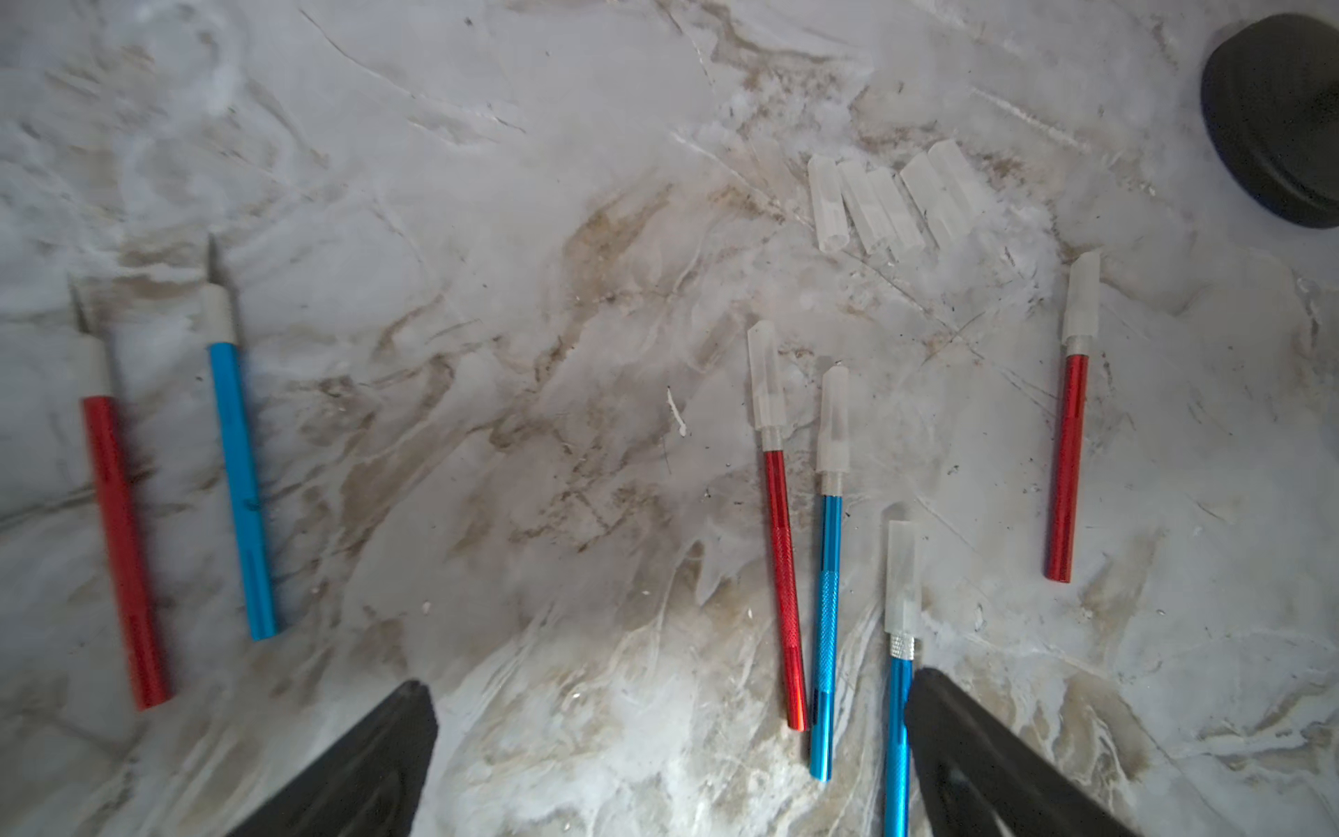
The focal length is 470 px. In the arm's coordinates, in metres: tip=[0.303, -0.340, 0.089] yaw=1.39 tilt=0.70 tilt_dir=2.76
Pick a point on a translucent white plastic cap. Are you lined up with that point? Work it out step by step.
Translucent white plastic cap: pixel (769, 396)
Spot straight below the gripper: (626, 631)
Gap right in the image: about 0.053 m
Gap up in the image: about 0.080 m
Image right, in the arm's axes = (cos(yaw), sin(yaw)) = (cos(1.39), sin(1.39)) = (0.180, 0.984)
Image up, in the arm's axes = (-sin(yaw), cos(yaw)) = (-0.984, 0.180)
Move = gap right * image right + gap up * image up = 0.053 * (0.180, 0.984) + 0.080 * (-0.984, 0.180) = (-0.069, 0.067) m
Target = tip + move = (0.303, -0.340) + (-0.069, 0.067) = (0.234, -0.273) m
Length of the move = sqrt((-0.069)^2 + 0.067^2) = 0.096 m
Lined up (within 0.02 m)? 0.096 >= 0.02, so no
